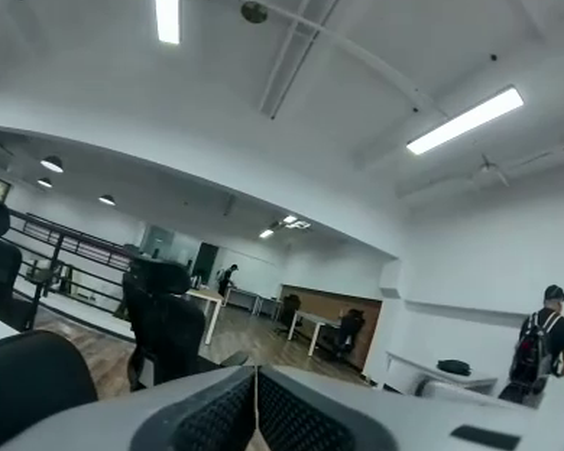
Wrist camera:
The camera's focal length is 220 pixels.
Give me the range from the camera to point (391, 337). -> 335.5 centimeters
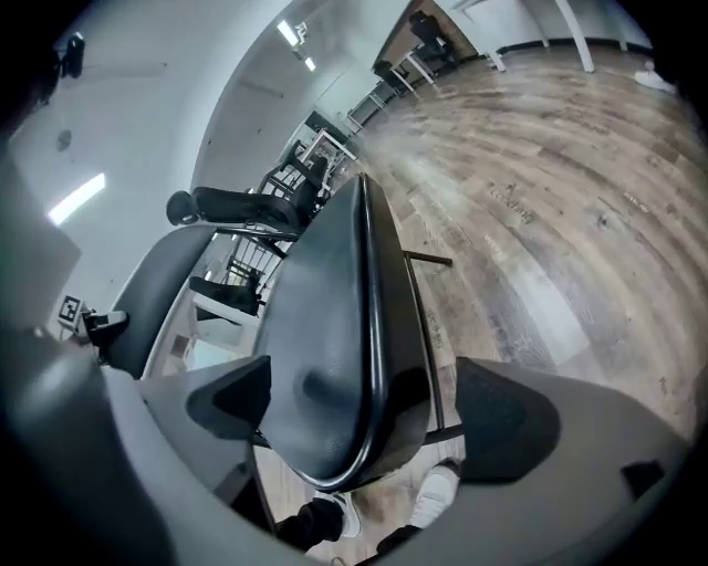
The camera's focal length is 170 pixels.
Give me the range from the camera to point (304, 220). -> 106.5 centimeters
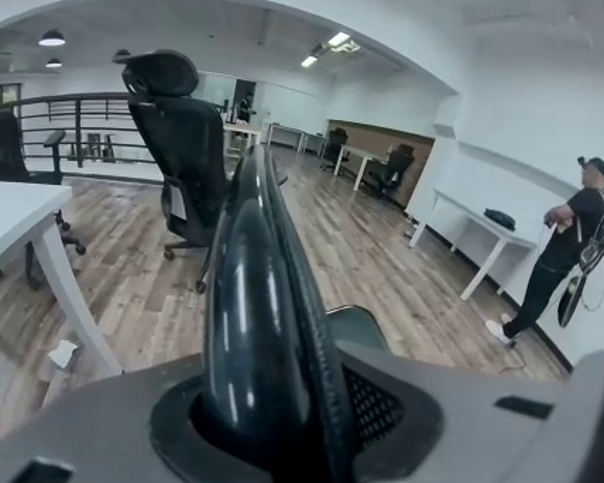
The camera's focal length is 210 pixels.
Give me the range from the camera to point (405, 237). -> 287.1 centimeters
